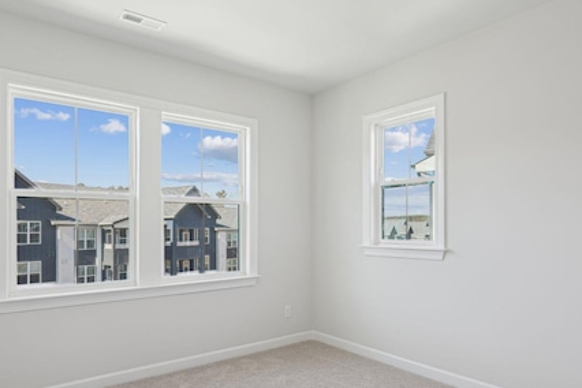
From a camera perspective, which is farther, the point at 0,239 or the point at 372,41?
the point at 372,41

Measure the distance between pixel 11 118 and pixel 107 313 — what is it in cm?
151

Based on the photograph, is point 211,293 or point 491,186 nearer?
point 491,186

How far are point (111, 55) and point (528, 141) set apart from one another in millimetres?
3037

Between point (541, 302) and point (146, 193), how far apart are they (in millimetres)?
2943

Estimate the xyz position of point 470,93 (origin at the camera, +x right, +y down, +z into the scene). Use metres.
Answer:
(1.31, -0.73, 3.25)

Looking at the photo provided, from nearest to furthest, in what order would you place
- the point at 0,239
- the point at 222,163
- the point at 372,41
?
the point at 0,239 < the point at 372,41 < the point at 222,163

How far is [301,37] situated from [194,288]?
221 centimetres

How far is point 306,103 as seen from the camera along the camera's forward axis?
15.3 ft

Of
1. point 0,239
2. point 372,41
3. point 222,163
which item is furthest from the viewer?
point 222,163

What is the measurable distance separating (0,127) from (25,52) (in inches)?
21.4

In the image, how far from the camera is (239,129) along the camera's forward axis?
4161mm

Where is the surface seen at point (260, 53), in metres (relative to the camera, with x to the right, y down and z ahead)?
(-0.25, -1.13, 3.63)

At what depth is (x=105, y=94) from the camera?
330 centimetres

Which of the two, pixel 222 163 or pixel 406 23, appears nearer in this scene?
pixel 406 23

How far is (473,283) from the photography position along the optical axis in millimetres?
3163

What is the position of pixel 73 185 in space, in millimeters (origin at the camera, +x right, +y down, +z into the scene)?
(-1593, -61, 3192)

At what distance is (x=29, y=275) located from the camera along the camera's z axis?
9.76 ft

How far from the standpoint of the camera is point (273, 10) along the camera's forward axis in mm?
2930

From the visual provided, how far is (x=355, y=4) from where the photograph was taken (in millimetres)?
2862

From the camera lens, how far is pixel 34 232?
301 centimetres

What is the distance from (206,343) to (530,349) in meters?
2.50

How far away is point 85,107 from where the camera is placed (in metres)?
3.29
